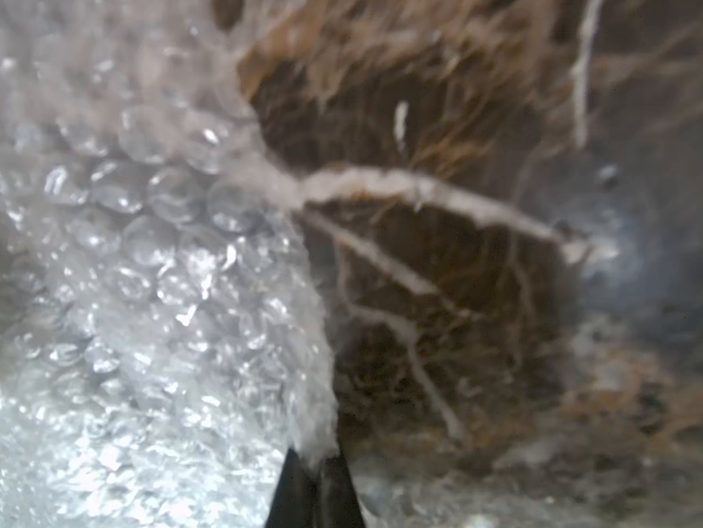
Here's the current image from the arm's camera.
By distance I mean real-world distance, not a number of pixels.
Between the spot at (261,373) and the spot at (83,232), the distance is 0.054 m.
Between the spot at (89,367) and the spot at (328,172), the distance is 0.094 m.
Between the spot at (515,253) and the spot at (320,473), the distance is 0.061 m.
Of the spot at (261,373) and the spot at (328,172), the shallower in depth is the spot at (328,172).
From the lens, the spot at (515,253) is about 0.066 m away.
The spot at (83,232) has a depth from the camera of 0.082 m.
The spot at (89,367) lies at roughly 0.102 m from the camera.
Along the camera's viewing axis, the spot at (472,411) is 0.081 m out.
